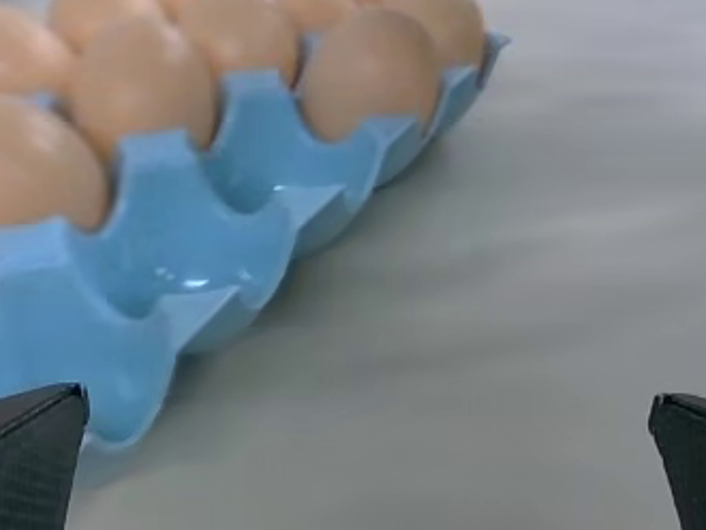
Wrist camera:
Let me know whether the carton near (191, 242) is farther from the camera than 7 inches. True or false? true
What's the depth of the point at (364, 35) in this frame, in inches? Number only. 10.5
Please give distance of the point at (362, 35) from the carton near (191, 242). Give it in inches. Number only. 3.8
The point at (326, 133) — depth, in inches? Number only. 10.2
